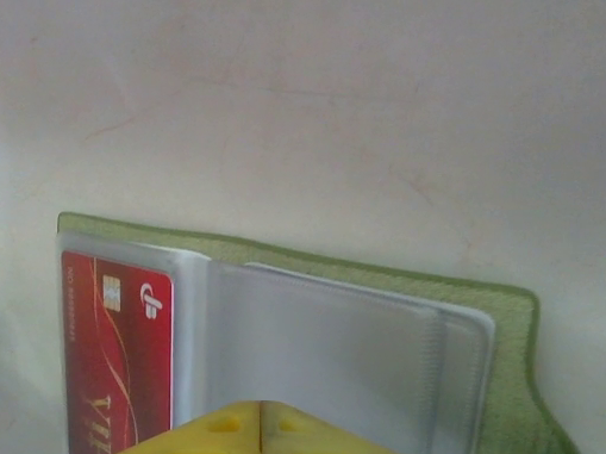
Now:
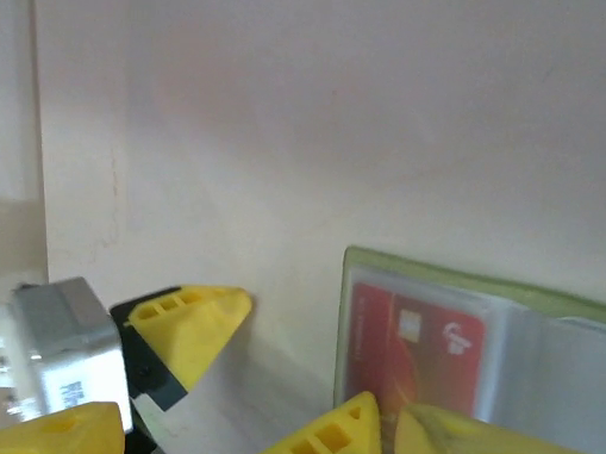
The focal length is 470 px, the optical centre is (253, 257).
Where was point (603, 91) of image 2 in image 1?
[252, 23]
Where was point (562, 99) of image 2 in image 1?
[223, 33]
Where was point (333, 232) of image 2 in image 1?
[46, 199]
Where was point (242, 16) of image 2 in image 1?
out of view
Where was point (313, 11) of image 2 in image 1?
out of view
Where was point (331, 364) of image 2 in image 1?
[60, 350]
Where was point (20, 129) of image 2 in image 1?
out of view
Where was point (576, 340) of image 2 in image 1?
[252, 286]
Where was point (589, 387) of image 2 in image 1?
[266, 334]
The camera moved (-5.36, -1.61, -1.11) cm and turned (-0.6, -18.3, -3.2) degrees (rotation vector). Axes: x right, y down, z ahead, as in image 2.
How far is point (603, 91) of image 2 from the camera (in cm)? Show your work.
In image 1: (252, 23)
Lens distortion: small
Corrected for the turn = (252, 23) rotated by (0.6, 18.3, 3.2) degrees = (422, 8)
Shift in x = 422 - 603 = -181 px
Pixels from centre = 422 - 253 = 169 px
Depth = (focal length * move right - pixels from centre * move ahead) / shift = (470 * (-5.36) - 169 * (-1.11)) / (-181) = (-2519.2 - (-187.59)) / (-181) = -2331.61 / (-181) = 12.9 cm
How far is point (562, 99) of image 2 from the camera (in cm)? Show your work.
In image 1: (223, 33)
Lens distortion: small
Corrected for the turn = (223, 33) rotated by (0.6, 18.3, 3.2) degrees = (390, 22)
Shift in x = 390 - 562 = -172 px
Pixels from centre = 390 - 253 = 137 px
Depth = (focal length * move right - pixels from centre * move ahead) / shift = (470 * (-5.36) - 137 * (-1.11)) / (-172) = (-2519.2 - (-152.07)) / (-172) = -2367.13 / (-172) = 13.8 cm
